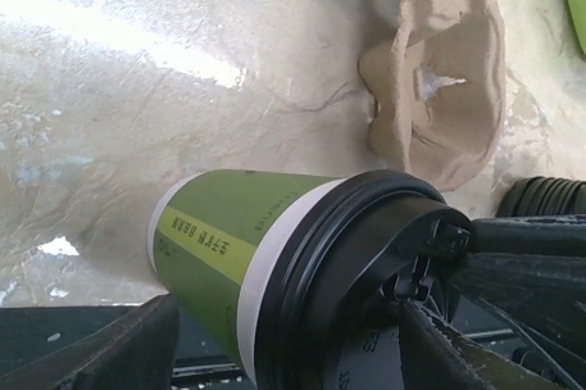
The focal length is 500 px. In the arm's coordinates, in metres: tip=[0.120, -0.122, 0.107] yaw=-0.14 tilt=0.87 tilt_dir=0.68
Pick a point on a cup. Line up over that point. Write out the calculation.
Cup: at (223, 255)
Spot straight below the gripper: (287, 307)
Offset right in the picture ≈ -0.009 m
Offset up in the picture ≈ 0.013 m
Picture right, in the arm's axes = (cos(yaw), sin(yaw)) = (cos(-0.14), sin(-0.14)) = (0.990, -0.140)
Picture up, in the arm's axes = (-sin(yaw), cos(yaw)) = (0.140, 0.990)
Move = offset right × picture right + offset up × picture up = -0.009 × (0.990, -0.140) + 0.013 × (0.140, 0.990) = (-0.007, 0.014) m
New position = tip + move = (0.120, -0.122) + (-0.007, 0.014) = (0.113, -0.108) m
Length of the move = √((-0.007)² + 0.014²) = 0.016 m
Lined up before the move (within 0.02 m)? 0.016 < 0.02, so yes
